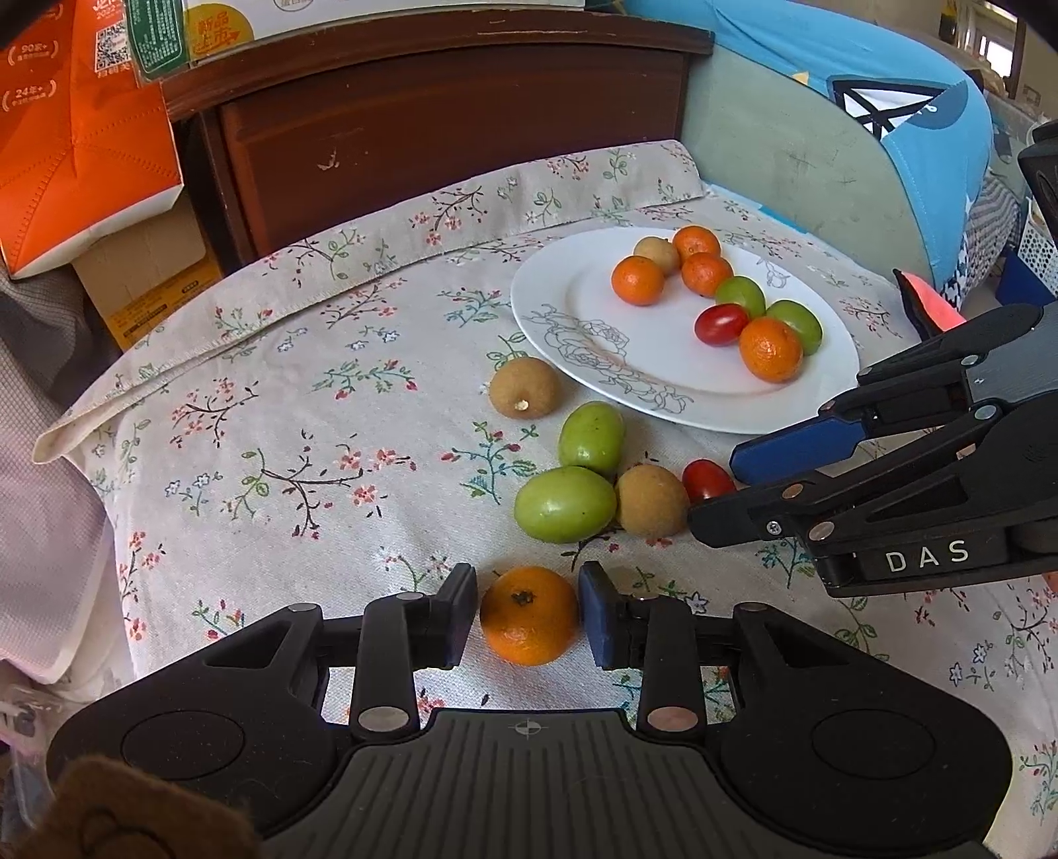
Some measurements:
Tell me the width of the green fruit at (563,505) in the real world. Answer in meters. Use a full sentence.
The true width of the green fruit at (563,505) is 0.037m.
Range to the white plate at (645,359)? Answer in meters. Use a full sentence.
From the lens, the white plate at (645,359) is about 0.242m away.
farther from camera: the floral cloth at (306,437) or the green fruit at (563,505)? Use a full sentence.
In this photo, of the floral cloth at (306,437) and the green fruit at (563,505), the more distant one is the floral cloth.
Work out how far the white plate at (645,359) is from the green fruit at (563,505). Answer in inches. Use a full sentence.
The green fruit at (563,505) lies at a distance from the white plate at (645,359) of about 4.2in.
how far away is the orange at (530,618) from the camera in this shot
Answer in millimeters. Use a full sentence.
The z-distance from the camera to the orange at (530,618) is 137mm.
